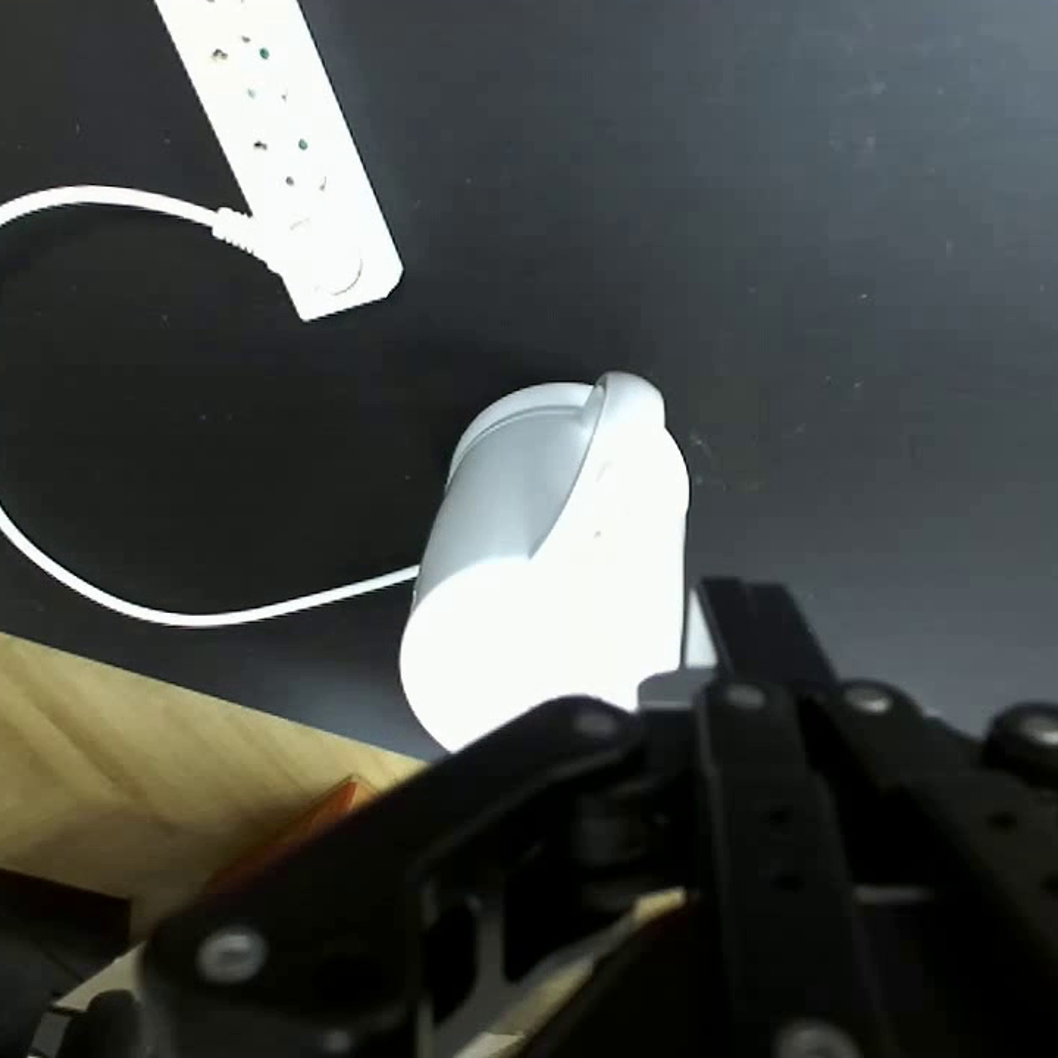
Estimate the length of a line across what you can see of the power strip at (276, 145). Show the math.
Real size ≈ 6.0 cm
Endpoints: (229, 167), (341, 116)
Size in the image = √((341 - 229)² + (167 - 116)²) = 123 px
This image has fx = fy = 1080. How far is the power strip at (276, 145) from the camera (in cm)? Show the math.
Depth = focal length × real size / size in the image = 1080 × 6.0 / 123 = 52.7 cm
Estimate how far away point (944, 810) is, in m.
0.099
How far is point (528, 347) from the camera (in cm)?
57.6
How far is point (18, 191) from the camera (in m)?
0.551
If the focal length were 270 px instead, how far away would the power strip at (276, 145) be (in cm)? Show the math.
Depth = focal length × real size / size in the image = 270 × 6.0 / 123 = 13.2 cm
